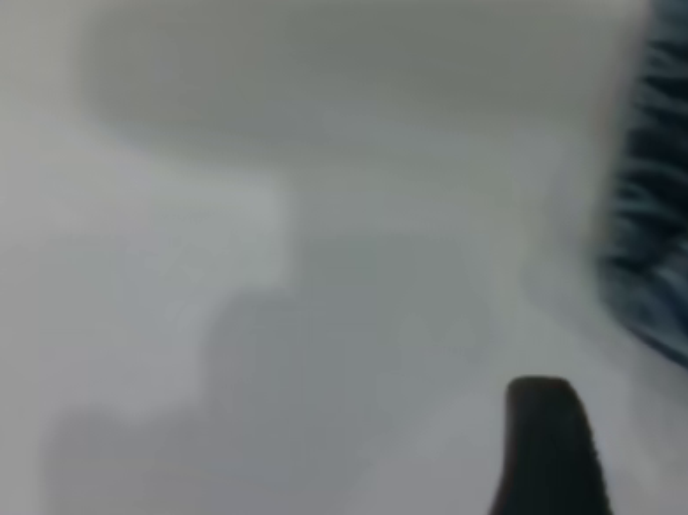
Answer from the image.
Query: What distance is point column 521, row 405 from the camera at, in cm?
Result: ~11.8 centimeters
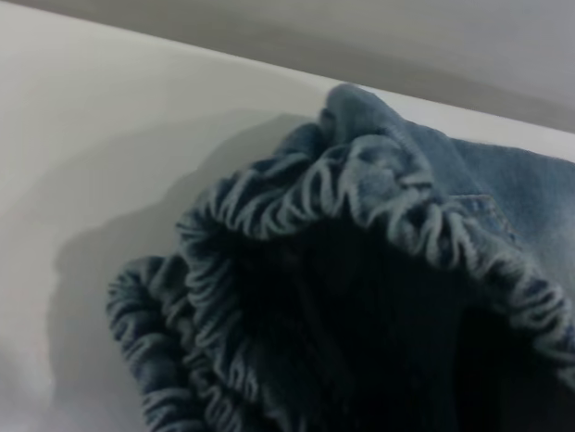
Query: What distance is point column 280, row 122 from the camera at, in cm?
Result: ~23.7 centimeters
